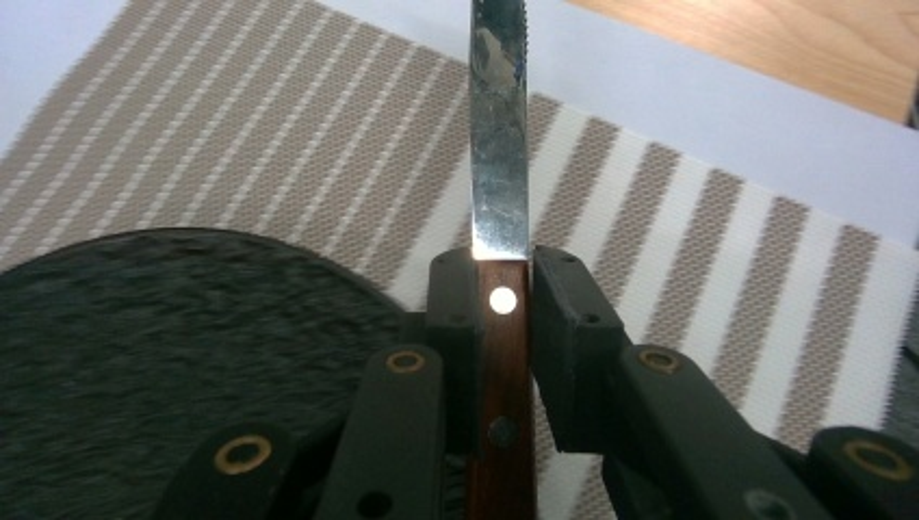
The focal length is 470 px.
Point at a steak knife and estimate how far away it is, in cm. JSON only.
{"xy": [499, 141], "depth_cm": 9.7}
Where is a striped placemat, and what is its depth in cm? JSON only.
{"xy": [694, 261], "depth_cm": 15.3}
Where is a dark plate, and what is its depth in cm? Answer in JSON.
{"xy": [163, 347], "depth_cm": 13.6}
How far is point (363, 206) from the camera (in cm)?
16.2
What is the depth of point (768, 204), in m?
0.157
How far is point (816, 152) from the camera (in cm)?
16.2
